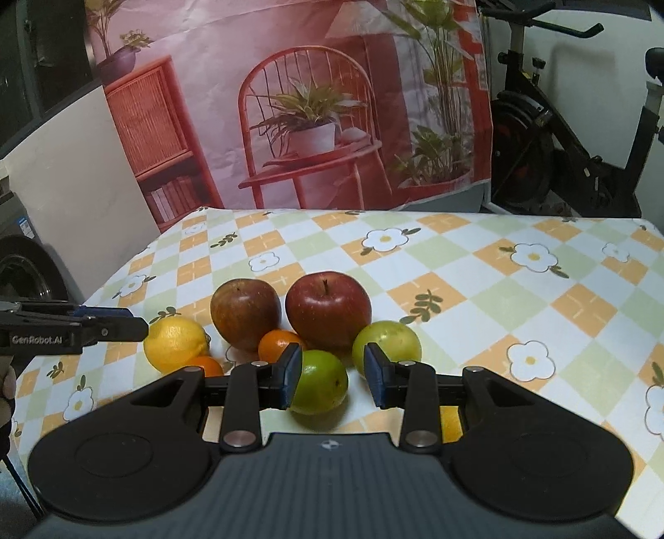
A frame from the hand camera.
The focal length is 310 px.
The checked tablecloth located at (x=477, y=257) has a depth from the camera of 30.9 centimeters.
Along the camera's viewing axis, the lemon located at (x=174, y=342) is 23.4 centimeters out.
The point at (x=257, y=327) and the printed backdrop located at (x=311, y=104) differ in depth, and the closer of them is the point at (x=257, y=327).
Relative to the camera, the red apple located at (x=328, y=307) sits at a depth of 22.2 centimeters.
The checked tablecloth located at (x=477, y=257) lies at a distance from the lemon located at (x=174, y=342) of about 31.0 centimeters.
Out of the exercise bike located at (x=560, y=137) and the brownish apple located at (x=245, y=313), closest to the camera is the brownish apple.
